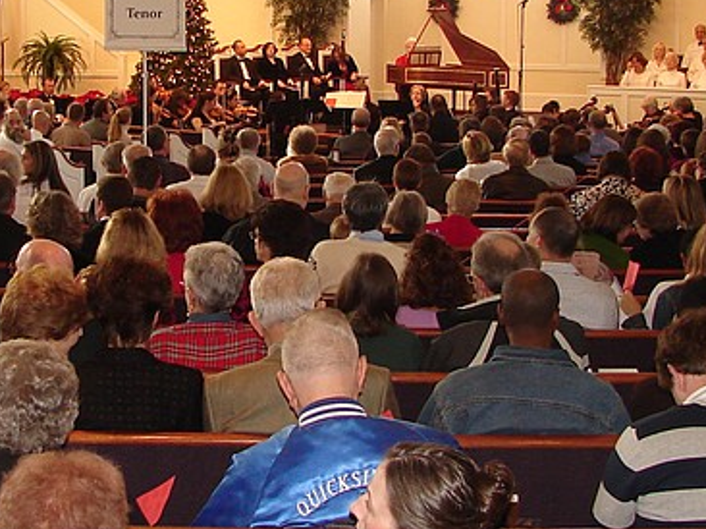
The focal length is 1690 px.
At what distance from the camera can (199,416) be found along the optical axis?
14.7 ft

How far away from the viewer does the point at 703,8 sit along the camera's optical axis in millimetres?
20884

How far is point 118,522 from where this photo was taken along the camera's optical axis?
2654 mm

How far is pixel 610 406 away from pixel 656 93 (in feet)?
49.6

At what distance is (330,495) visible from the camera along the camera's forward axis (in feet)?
11.3

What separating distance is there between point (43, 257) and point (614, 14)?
15.6m

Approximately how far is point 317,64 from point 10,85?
392 cm

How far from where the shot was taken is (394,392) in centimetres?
470

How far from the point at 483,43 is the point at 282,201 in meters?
15.6

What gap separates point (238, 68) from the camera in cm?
1835

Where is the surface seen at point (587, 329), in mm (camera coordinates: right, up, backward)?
(817, -224, -6055)

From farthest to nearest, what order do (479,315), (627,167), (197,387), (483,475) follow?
(627,167) → (479,315) → (197,387) → (483,475)

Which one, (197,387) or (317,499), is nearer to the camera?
(317,499)

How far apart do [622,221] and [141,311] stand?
2912 mm

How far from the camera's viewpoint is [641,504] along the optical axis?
12.1ft

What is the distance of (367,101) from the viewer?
17.0m

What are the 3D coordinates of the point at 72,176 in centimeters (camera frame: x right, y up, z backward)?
(-176, 55, -1052)

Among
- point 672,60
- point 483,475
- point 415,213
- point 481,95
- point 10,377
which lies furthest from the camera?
point 672,60

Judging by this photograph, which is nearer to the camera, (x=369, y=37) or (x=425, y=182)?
(x=425, y=182)

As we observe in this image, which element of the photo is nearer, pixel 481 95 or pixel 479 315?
pixel 479 315

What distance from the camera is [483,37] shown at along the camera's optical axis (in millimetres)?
22207

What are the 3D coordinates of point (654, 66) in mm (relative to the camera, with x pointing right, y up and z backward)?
(3480, 2294, -19884)

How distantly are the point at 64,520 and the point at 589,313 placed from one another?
384 centimetres
